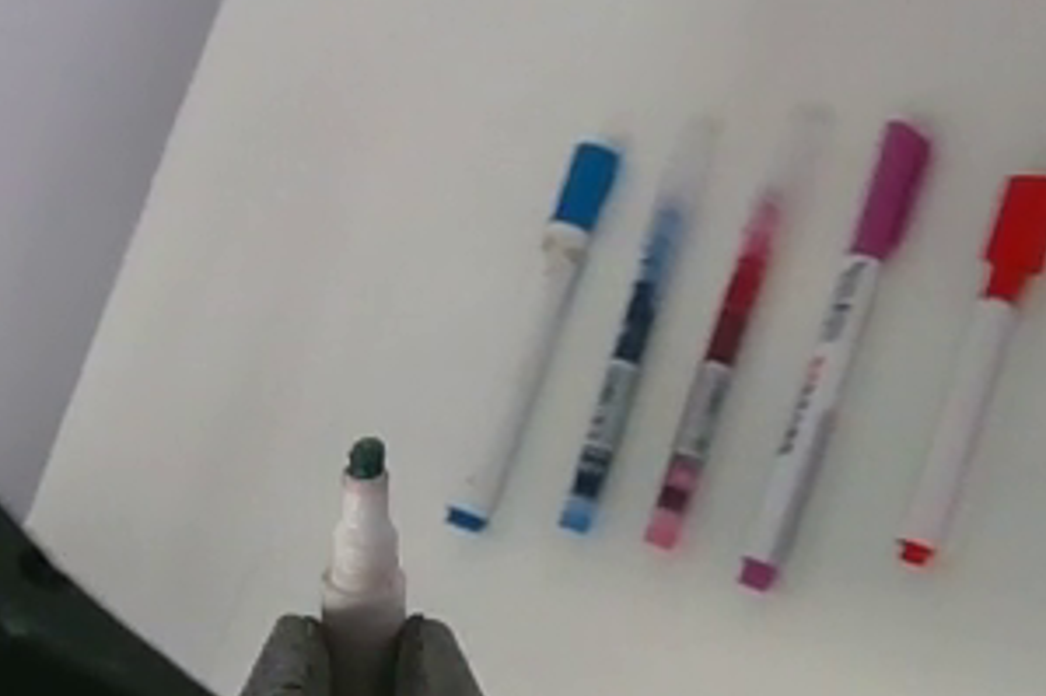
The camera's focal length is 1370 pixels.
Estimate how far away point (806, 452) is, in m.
0.384
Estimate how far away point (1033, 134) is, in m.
0.370
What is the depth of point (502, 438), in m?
0.480
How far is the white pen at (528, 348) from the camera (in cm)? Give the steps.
Real span: about 14.6 cm
Endpoints: (463, 530), (602, 145)
Span in the image = sqrt((602 - 463)^2 + (530 - 145)^2) = 409 px
Depth = focal length * real span / span in the image = 1370 * 14.6 / 409 = 48.9 cm
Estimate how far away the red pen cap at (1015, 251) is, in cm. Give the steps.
Real span: about 3.4 cm
Endpoints: (999, 299), (1042, 177)
Span in the image = sqrt((1042 - 999)^2 + (299 - 177)^2) = 129 px
Depth = focal length * real span / span in the image = 1370 * 3.4 / 129 = 36.1 cm
